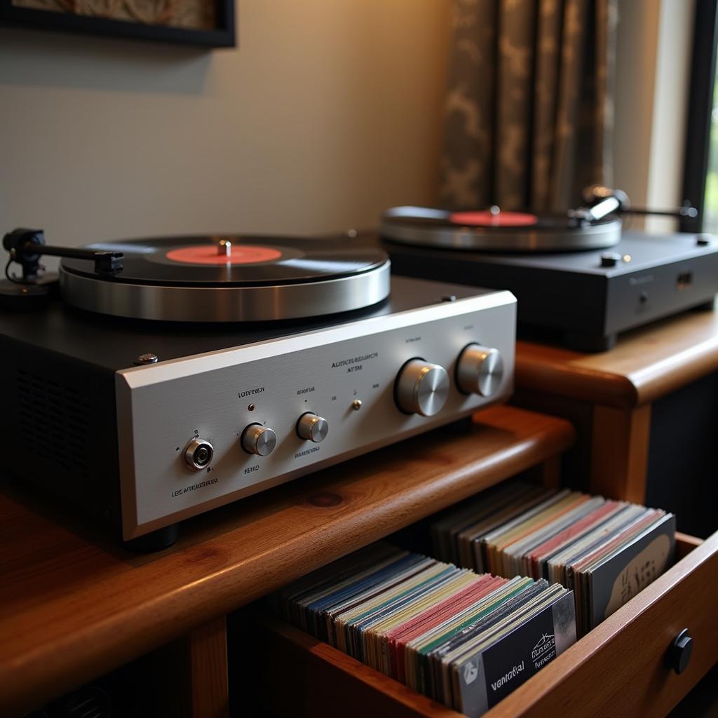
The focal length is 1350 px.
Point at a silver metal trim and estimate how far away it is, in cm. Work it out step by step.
Location: (226, 297)
Opposite edges: (65, 300), (387, 294)
Size in the image = sqrt((387 - 65)^2 + (300 - 294)^2) = 322 px
Real size: about 28.0 cm
Distance = focal length * real size / size in the image = 1350 * 28.0 / 322 = 117.4 cm
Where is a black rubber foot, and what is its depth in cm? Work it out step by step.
Location: (590, 342)
Opposite edges: (564, 341), (615, 343)
Size in the image = sqrt((615 - 564)^2 + (343 - 341)^2) = 51 px
Real size: about 5.8 cm
Distance = focal length * real size / size in the image = 1350 * 5.8 / 51 = 153.5 cm
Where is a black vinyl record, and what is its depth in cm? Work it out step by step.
Location: (234, 261)
Opposite edges: (62, 263), (386, 258)
Size in the image = sqrt((386 - 62)^2 + (263 - 258)^2) = 324 px
Real size: about 31.0 cm
Distance = focal length * real size / size in the image = 1350 * 31.0 / 324 = 129.2 cm
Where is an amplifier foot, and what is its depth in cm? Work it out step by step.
Location: (154, 540)
Opposite edges: (125, 547), (179, 532)
Size in the image = sqrt((179 - 125)^2 + (547 - 532)^2) = 56 px
Real size: about 4.5 cm
Distance = focal length * real size / size in the image = 1350 * 4.5 / 56 = 108.5 cm
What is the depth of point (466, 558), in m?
1.316
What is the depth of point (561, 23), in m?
2.051
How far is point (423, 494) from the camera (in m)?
1.243
